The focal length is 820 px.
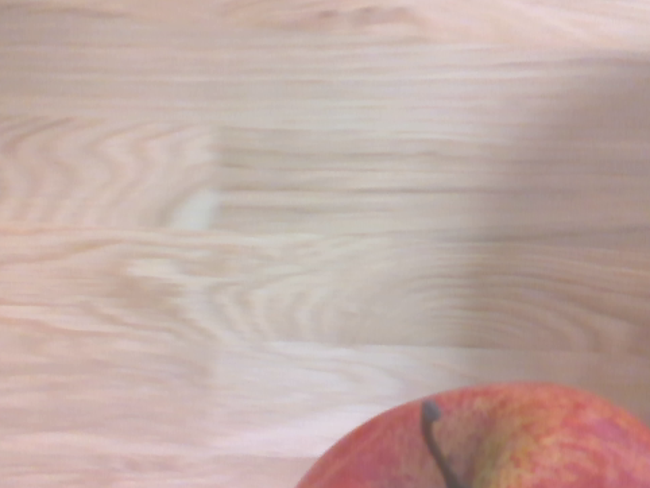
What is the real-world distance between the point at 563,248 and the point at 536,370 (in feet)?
0.18

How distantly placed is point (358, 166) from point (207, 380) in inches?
4.61

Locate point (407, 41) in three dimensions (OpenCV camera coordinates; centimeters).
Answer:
(3.8, -9.4, 37.9)

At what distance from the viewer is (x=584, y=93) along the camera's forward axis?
38.1 cm

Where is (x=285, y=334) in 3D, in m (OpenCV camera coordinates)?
(-0.018, 0.040, 0.362)

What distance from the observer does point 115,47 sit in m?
0.37

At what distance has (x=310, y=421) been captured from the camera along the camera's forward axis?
0.35m

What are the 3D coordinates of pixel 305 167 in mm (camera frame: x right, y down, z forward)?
(-9, -35, 370)

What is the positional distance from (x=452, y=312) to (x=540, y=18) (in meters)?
0.14

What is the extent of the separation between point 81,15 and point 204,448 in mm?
203

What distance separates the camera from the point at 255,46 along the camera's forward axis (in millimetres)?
375

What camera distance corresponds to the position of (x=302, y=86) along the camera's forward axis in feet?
1.23

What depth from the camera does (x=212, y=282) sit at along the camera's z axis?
367 millimetres

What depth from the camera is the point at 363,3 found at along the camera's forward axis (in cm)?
38.0

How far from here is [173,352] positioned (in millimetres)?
358

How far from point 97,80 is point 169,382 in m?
0.14

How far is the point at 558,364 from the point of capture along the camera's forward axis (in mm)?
362

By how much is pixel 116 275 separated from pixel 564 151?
21.1 cm
